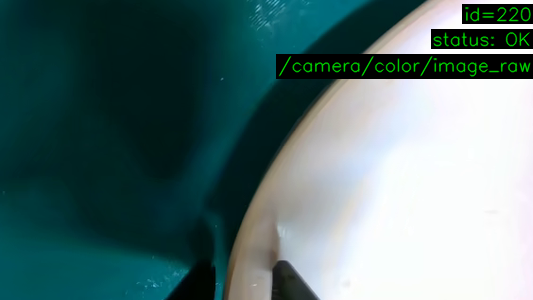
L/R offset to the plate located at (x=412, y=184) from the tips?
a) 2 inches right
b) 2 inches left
a
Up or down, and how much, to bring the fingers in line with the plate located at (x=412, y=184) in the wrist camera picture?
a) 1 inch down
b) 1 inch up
b
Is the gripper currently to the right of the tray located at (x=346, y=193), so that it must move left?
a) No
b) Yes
a
